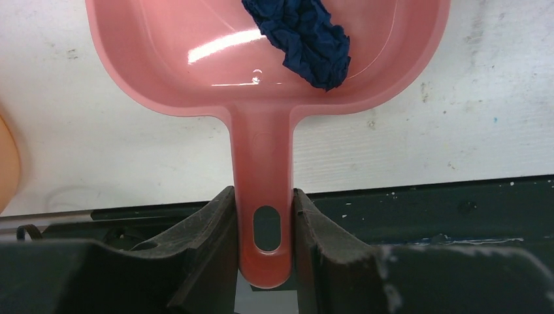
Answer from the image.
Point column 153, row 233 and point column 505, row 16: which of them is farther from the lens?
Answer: point column 153, row 233
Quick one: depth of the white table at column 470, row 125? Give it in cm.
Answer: 19.1 cm
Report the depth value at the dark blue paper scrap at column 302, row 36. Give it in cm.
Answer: 13.8 cm
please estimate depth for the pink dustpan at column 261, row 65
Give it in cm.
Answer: 15.4 cm
